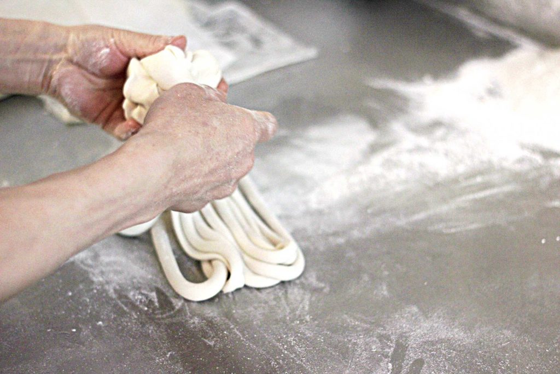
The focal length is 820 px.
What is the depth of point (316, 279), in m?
0.651
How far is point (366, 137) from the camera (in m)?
0.811
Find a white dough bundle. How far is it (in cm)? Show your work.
Location: (223, 220)
Endpoints: (152, 55), (250, 286)
Apparent size = √((250 - 152)² + (286 - 55)²) = 251 px
Real size ≈ 20.0 cm
Depth = focal length × real size / apparent size = 820 × 20.0 / 251 = 65.3 cm
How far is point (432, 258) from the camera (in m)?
0.669
